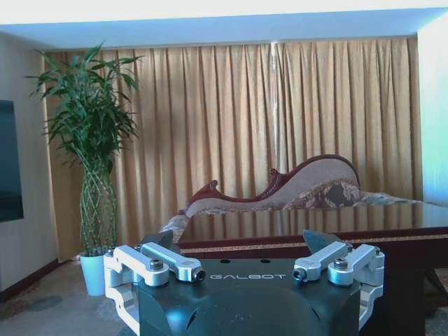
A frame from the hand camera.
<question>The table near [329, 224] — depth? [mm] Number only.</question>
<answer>1075</answer>
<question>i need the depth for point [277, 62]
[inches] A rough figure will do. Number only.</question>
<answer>121</answer>
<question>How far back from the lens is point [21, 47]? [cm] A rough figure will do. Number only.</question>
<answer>265</answer>
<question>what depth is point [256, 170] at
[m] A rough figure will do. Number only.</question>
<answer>3.09</answer>
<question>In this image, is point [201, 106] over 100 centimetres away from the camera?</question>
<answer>Yes</answer>
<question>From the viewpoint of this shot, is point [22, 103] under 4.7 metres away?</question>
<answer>Yes</answer>
